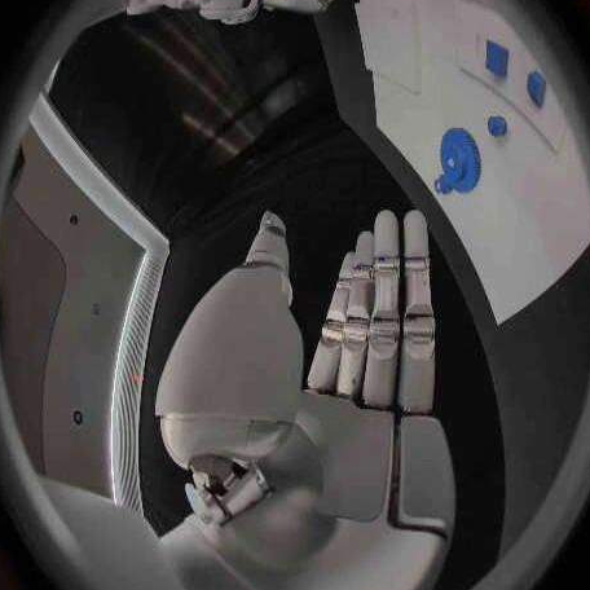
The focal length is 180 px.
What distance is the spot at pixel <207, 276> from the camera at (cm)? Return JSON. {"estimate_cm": 107.9}
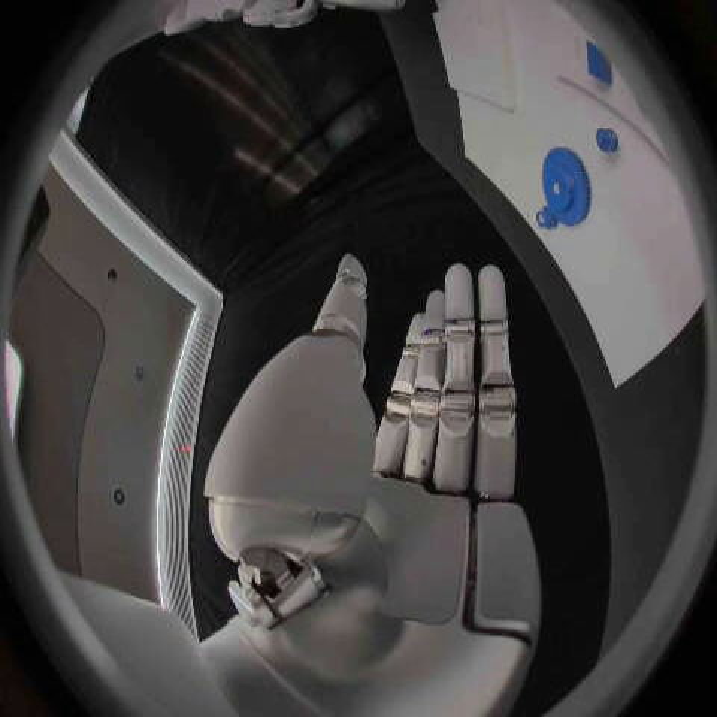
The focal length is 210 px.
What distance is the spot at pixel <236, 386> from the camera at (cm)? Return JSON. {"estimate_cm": 107.7}
